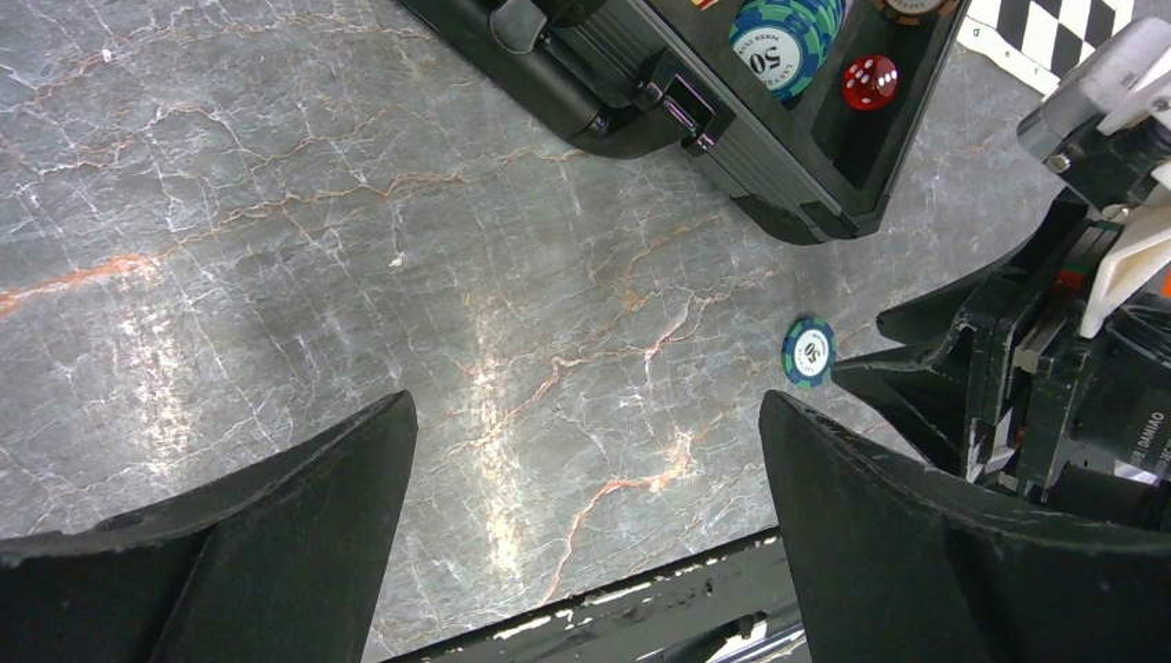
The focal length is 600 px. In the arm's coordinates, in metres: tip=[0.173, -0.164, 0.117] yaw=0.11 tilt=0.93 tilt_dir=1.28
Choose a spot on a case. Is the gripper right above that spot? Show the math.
Case: at (623, 69)
Spot straight below the gripper: (467, 366)
Error right in the image ≈ 0.047 m
Error up in the image ≈ 0.112 m
Image right, in the arm's axes = (cos(yaw), sin(yaw)) = (cos(0.11), sin(0.11)) = (0.994, 0.110)
Image up, in the arm's axes = (-sin(yaw), cos(yaw)) = (-0.110, 0.994)
Move = error right × image right + error up × image up = 0.047 × (0.994, 0.110) + 0.112 × (-0.110, 0.994) = (0.034, 0.116) m
Goal = tip + move = (0.173, -0.164) + (0.034, 0.116) = (0.207, -0.048) m
Length of the move = √(0.034² + 0.116²) = 0.121 m
Lined up (within 0.02 m)? 0.121 ≥ 0.02, so no
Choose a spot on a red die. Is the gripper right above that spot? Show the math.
Red die: at (872, 75)
Spot straight below the gripper: (467, 366)
Error right in the image ≈ 0.170 m
Error up in the image ≈ 0.128 m
Image right, in the arm's axes = (cos(yaw), sin(yaw)) = (cos(0.11), sin(0.11)) = (0.994, 0.110)
Image up, in the arm's axes = (-sin(yaw), cos(yaw)) = (-0.110, 0.994)
Move = error right × image right + error up × image up = 0.170 × (0.994, 0.110) + 0.128 × (-0.110, 0.994) = (0.155, 0.146) m
Goal = tip + move = (0.173, -0.164) + (0.155, 0.146) = (0.328, -0.018) m
Length of the move = √(0.155² + 0.146²) = 0.213 m
Lined up (within 0.02 m)? 0.213 ≥ 0.02, so no
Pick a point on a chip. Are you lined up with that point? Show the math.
Chip: at (811, 348)
Spot straight below the gripper: (467, 366)
Error right in the image ≈ 0.194 m
Error up in the image ≈ 0.000 m
Image right, in the arm's axes = (cos(yaw), sin(yaw)) = (cos(0.11), sin(0.11)) = (0.994, 0.110)
Image up, in the arm's axes = (-sin(yaw), cos(yaw)) = (-0.110, 0.994)
Move = error right × image right + error up × image up = 0.194 × (0.994, 0.110) + 0.000 × (-0.110, 0.994) = (0.193, 0.021) m
Goal = tip + move = (0.173, -0.164) + (0.193, 0.021) = (0.366, -0.143) m
Length of the move = √(0.193² + 0.021²) = 0.194 m
Lined up (within 0.02 m)? 0.194 ≥ 0.02, so no
